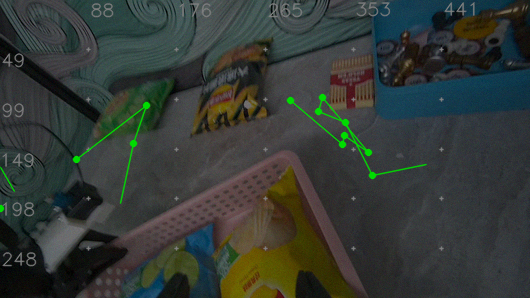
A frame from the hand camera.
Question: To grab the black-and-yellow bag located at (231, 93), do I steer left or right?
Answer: left

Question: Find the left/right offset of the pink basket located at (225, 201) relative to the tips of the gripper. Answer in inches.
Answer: left by 0.9 inches

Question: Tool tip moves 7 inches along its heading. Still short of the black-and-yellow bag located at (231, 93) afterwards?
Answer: yes

